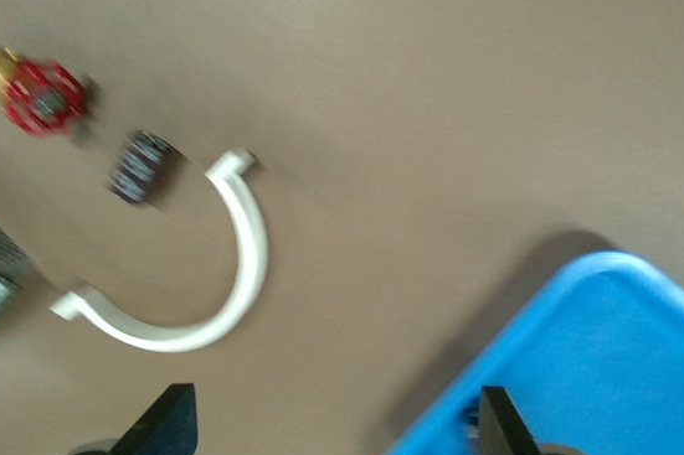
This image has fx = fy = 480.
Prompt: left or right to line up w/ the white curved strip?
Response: Hmm, left.

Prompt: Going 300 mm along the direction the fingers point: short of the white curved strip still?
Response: nope

